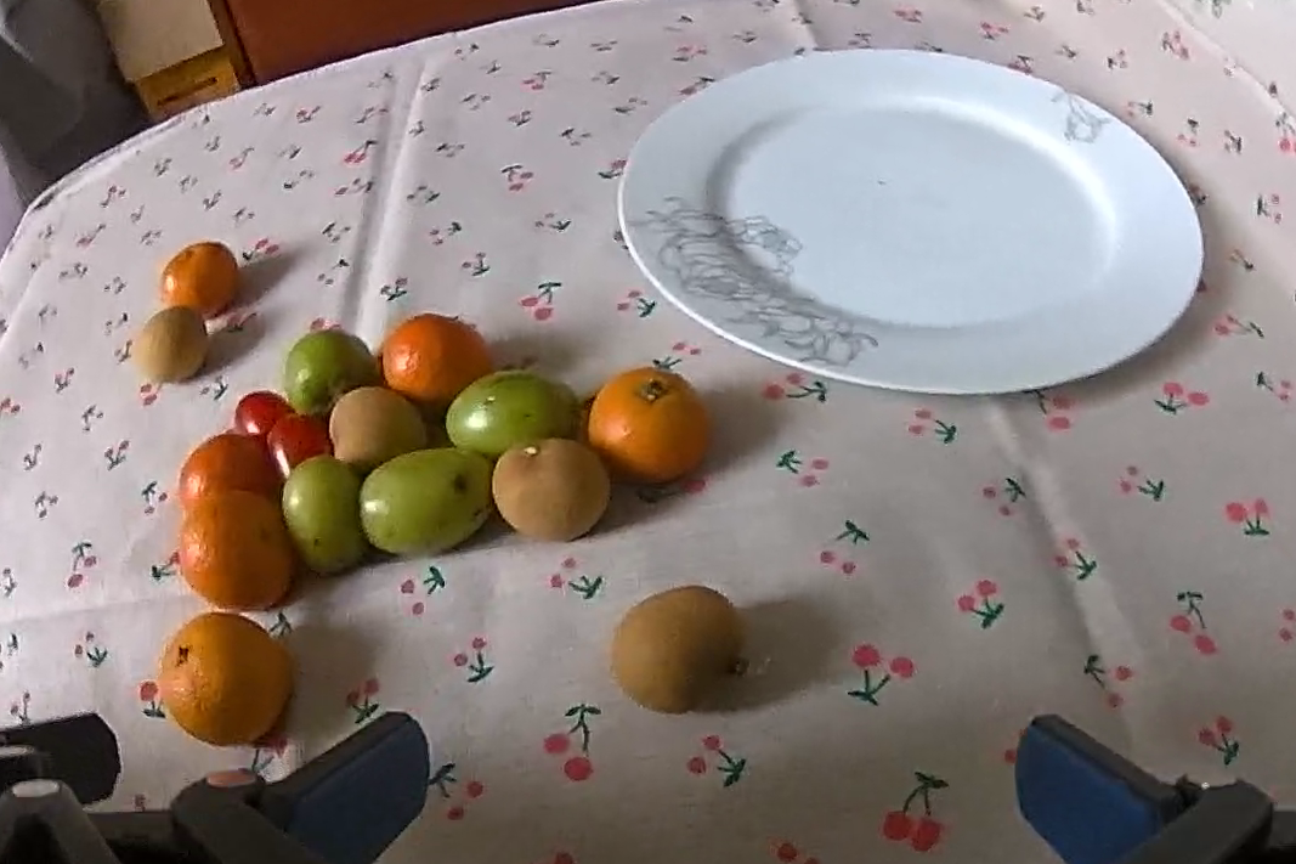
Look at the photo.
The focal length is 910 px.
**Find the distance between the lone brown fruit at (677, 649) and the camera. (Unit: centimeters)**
Around 19.1 cm.

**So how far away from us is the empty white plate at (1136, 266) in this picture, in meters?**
Around 0.274 m.

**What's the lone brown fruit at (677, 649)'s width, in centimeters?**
Around 3.1 cm.

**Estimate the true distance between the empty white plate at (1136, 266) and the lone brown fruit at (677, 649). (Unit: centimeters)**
Around 20.3 cm.

